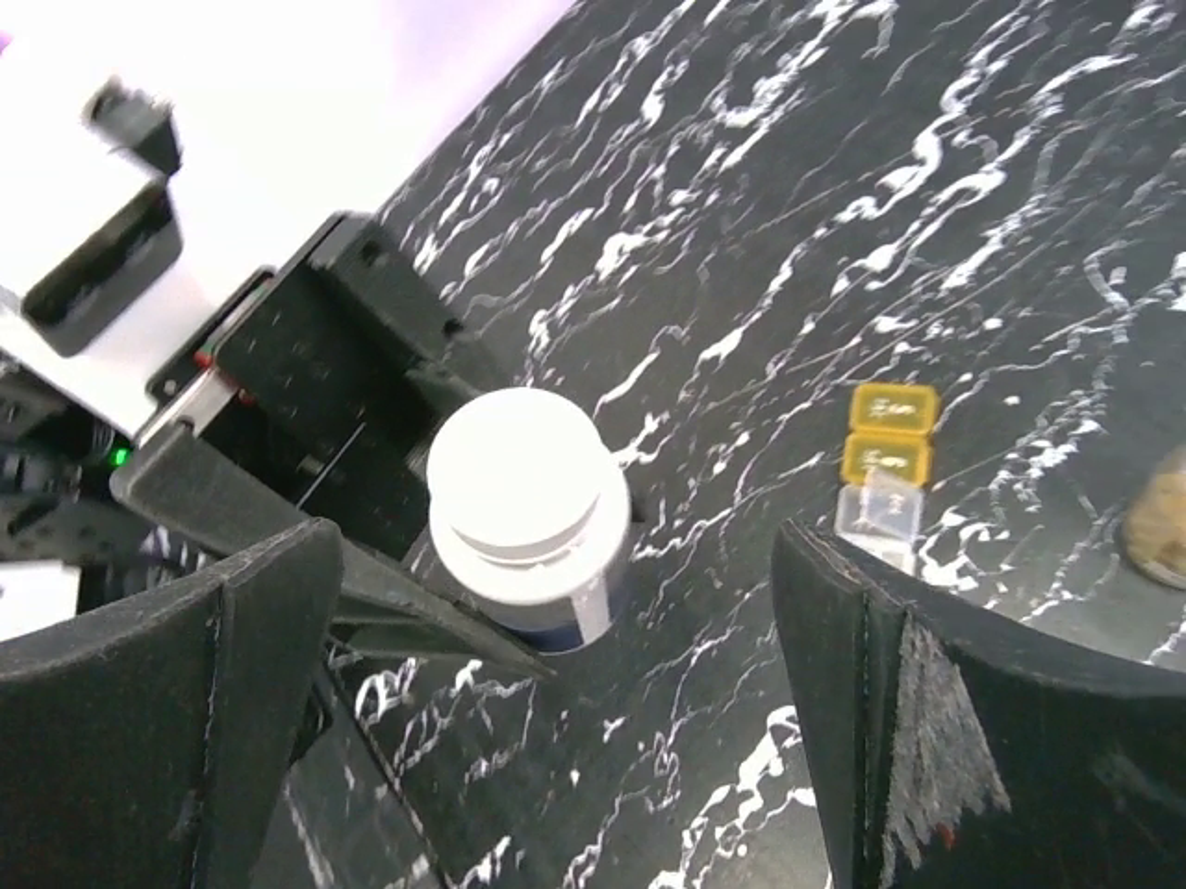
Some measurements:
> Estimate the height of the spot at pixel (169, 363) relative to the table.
29.6cm
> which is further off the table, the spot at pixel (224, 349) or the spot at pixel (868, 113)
the spot at pixel (224, 349)
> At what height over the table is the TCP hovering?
27.6cm
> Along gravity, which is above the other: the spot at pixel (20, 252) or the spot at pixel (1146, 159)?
the spot at pixel (20, 252)
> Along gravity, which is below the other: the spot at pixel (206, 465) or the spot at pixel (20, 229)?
the spot at pixel (206, 465)
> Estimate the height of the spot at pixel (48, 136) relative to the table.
34.8cm
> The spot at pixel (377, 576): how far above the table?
24.9cm
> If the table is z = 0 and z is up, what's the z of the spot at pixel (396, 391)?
23.7cm
